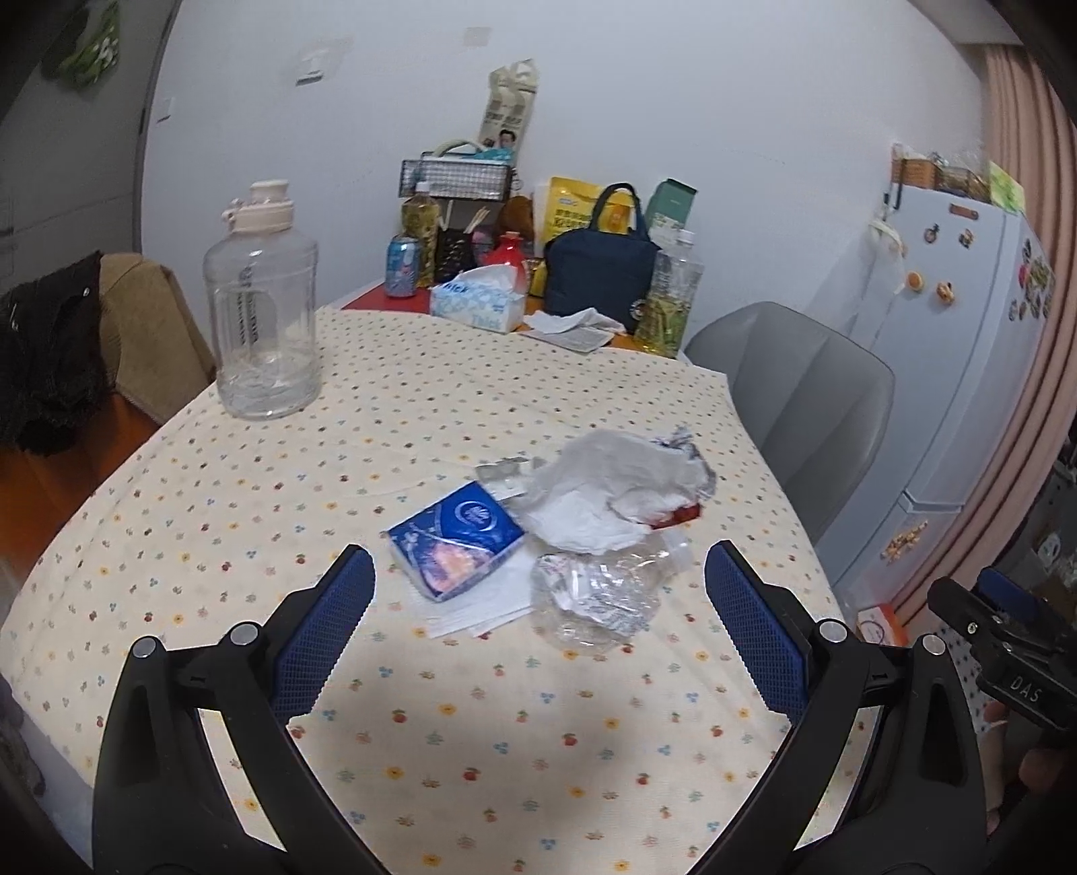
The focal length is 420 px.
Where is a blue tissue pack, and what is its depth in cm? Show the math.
Location: (458, 539)
Edge pixels: (435, 503), (481, 580)
Size in pixels = √((481 - 435)² + (580 - 503)²) = 90 px
Physical size ≈ 5.7 cm
Depth = focal length · physical size / size in pixels = 420 · 5.7 / 90 = 26.6 cm
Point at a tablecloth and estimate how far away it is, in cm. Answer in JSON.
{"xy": [337, 431], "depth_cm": 35.8}
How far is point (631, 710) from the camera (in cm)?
19.1
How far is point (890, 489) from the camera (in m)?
0.844
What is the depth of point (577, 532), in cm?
24.7
